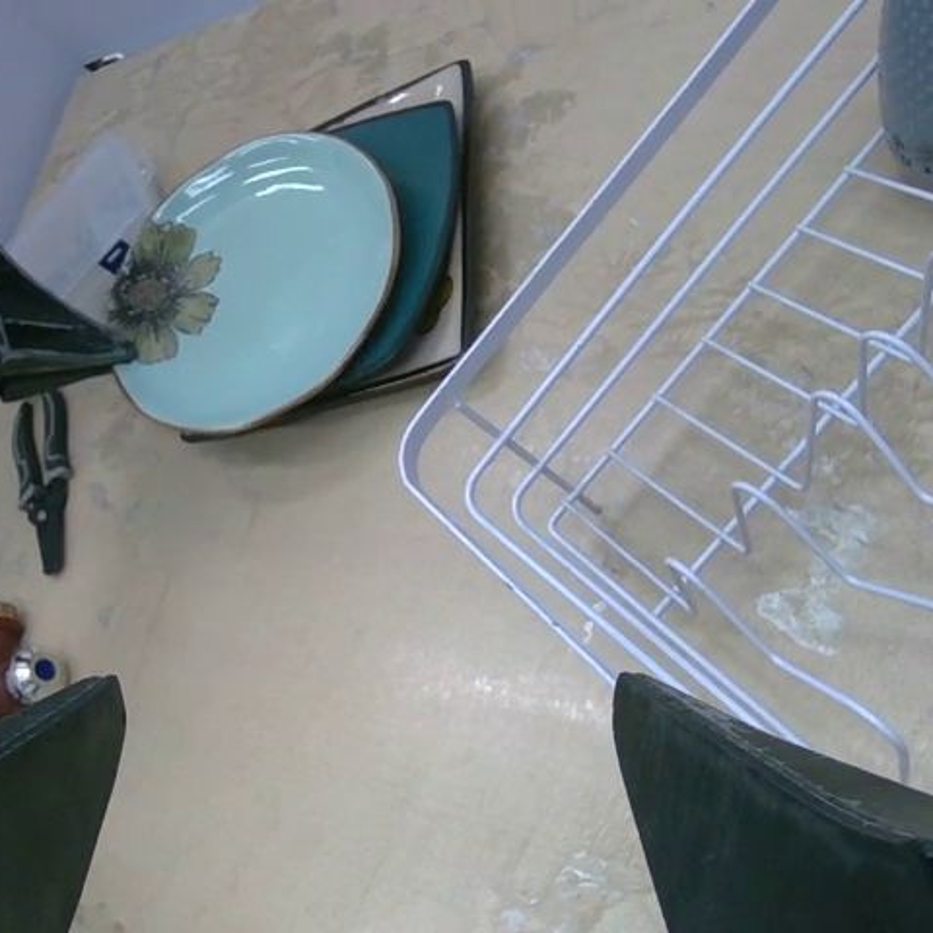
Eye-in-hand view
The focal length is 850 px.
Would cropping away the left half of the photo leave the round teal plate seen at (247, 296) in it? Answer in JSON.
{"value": "no"}
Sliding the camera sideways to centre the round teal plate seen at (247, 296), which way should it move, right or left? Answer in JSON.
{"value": "left"}
